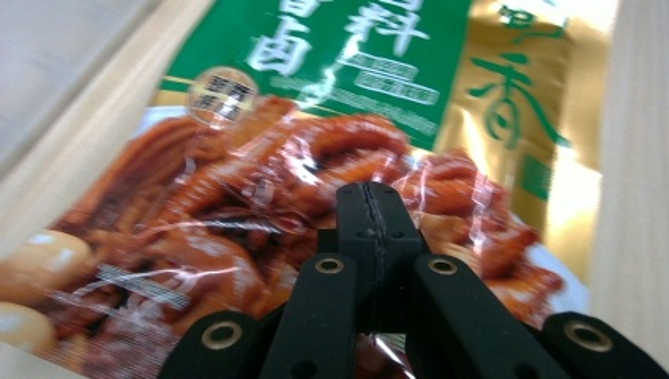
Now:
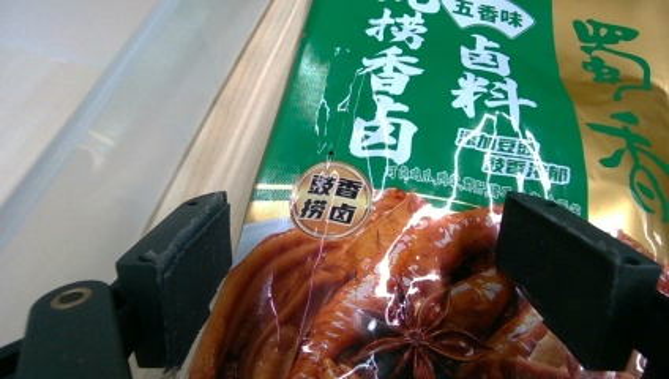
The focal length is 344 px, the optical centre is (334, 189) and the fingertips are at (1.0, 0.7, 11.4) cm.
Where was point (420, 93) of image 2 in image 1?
[324, 18]
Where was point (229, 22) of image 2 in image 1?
out of view
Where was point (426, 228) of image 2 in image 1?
[293, 129]
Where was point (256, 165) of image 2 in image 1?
[171, 60]
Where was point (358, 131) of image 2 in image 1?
[259, 47]
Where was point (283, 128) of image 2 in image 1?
[199, 35]
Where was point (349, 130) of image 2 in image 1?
[252, 44]
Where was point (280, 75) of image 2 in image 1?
out of view
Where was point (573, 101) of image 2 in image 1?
[467, 39]
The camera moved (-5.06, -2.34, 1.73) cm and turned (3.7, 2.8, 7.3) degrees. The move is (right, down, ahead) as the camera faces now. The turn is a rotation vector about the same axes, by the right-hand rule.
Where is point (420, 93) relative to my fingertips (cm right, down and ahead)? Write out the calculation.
Match in image 1: (324, 18)
Lens distortion: small
Corrected for the turn = (324, 18) rotated by (-3.7, -2.8, -7.3) degrees = (288, 48)
Shift in x = 288 - 420 = -132 px
Pixels from centre = 288 - 334 = -46 px
Depth = (focal length × move right - pixels from centre × move ahead) / shift = (344 × (-5.06) - (-46) × 1.73) / (-132) = (-1740.64 - (-79.58)) / (-132) = -1661.06 / (-132) = 12.6 cm
Right of the camera = (x - centre x) × depth / focal length = (420 - 334) × 12.6 / 344 = 3.1 cm
Down from the camera = (y - centre y) × depth / focal length = (93 - 189) × 12.6 / 344 = -3.5 cm
Offset = (right, down, depth) - fingertips = (3.1, -3.5, 12.6) - (1.0, 0.7, 11.4) = (2.1, -4.2, 1.2) cm
Between the fingers? no
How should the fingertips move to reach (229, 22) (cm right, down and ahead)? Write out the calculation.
Match in image 1: out of view, so can't triangulate
Depth by eye ≈ 15.1 cm
Right of the camera = (x - centre x) × depth / focal length = (229 - 334) × 15.1 / 344 = -4.6 cm
Down from the camera = (y - centre y) × depth / focal length = (22 - 189) × 15.1 / 344 = -7.3 cm
Offset = (right, down, depth) - fingertips = (-4.6, -7.3, 15.1) - (1.0, 0.7, 11.4) = (-5.6, -8.0, 3.7) cm
Between the fingers? no
